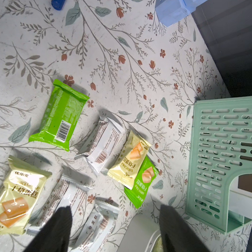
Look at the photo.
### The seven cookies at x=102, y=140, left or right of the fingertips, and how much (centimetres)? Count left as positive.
1.6

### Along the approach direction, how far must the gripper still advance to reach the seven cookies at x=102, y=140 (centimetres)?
14.4

